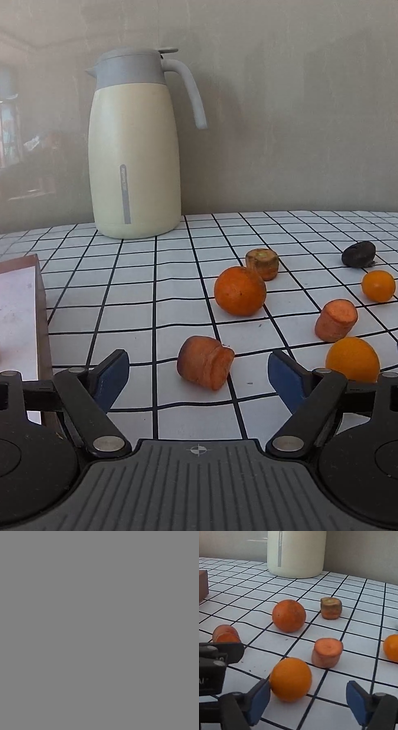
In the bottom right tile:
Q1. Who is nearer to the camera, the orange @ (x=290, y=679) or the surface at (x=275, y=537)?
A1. the orange @ (x=290, y=679)

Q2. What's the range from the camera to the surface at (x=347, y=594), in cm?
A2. 39.0 cm

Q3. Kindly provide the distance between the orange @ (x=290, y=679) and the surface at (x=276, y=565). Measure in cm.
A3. 35.6 cm

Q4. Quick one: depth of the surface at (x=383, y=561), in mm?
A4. 480 mm

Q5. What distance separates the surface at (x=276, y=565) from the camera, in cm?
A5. 44.6 cm

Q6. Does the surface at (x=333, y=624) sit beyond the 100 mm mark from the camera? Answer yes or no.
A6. yes

